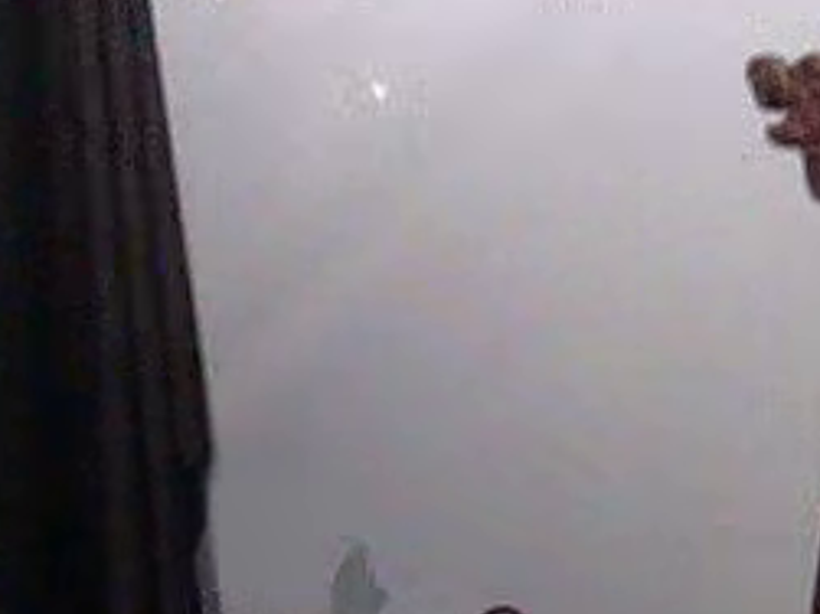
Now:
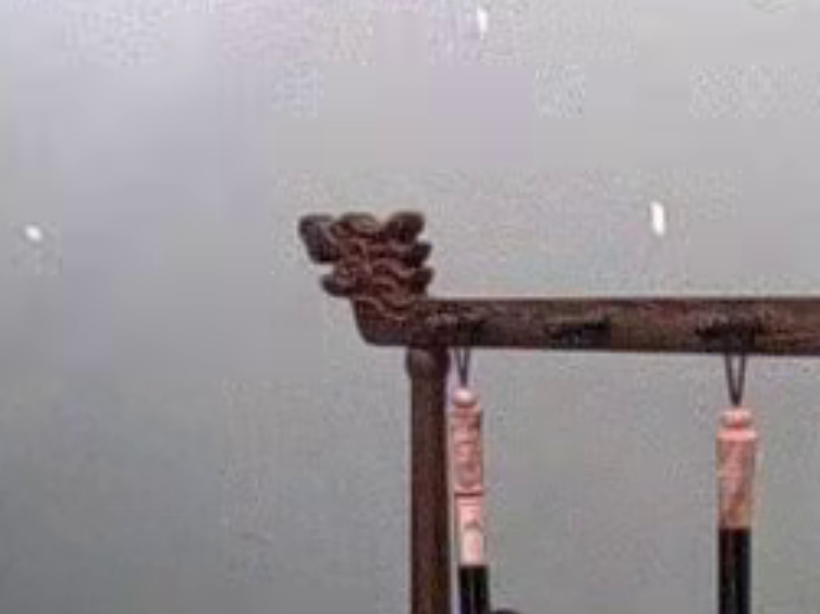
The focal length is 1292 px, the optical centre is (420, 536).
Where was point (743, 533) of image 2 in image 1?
out of view
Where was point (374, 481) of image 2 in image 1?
[729, 370]
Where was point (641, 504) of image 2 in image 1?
out of view
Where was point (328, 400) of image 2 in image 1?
[688, 279]
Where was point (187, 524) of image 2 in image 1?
[512, 401]
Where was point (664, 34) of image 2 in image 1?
out of view
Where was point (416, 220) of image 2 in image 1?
out of view
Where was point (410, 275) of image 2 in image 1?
out of view
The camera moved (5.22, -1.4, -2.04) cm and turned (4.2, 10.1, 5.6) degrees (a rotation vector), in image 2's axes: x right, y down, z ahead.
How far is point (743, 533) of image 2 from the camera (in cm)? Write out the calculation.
Match in image 1: out of view, so can't triangulate
Depth ≈ 30.5 cm
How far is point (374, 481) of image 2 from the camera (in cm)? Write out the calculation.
Match in image 1: (729, 370)
Lens distortion: small
Without the rotation = (729, 370) rotated by (-4.2, -10.1, -5.6) degrees = (482, 451)
Shift in x = 482 − 374 = 108 px
Pixels from centre = 482 − 420 = 62 px
Depth = (focal length × move right − pixels from centre × move ahead) ÷ shift = (1292 × 5.22 − 62 × (-2.04)) ÷ 108 = (6744.24 − (-126.48)) ÷ 108 = 6870.72 ÷ 108 = 63.6 cm
